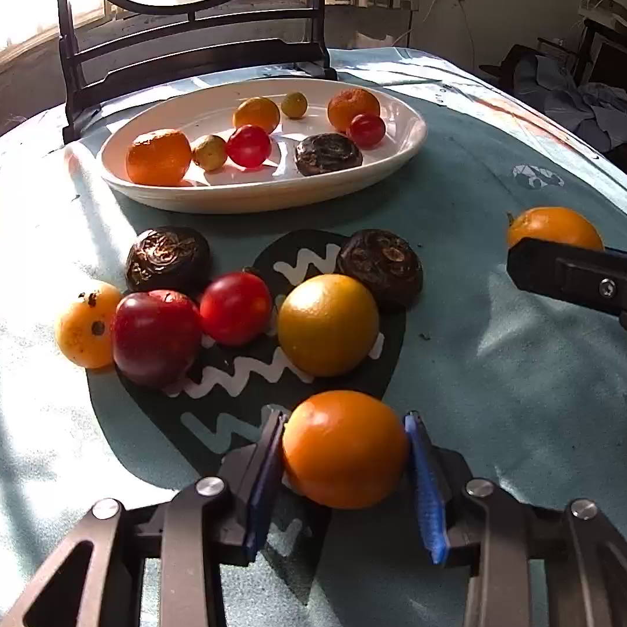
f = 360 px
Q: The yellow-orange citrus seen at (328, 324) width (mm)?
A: 40 mm
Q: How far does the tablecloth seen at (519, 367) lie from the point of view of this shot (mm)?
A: 152 mm
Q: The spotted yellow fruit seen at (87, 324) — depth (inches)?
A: 4.8 in
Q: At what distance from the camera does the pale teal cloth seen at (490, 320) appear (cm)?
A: 16.7 cm
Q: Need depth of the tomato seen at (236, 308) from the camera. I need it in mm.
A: 139 mm
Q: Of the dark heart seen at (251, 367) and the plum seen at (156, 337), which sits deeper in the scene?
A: The dark heart
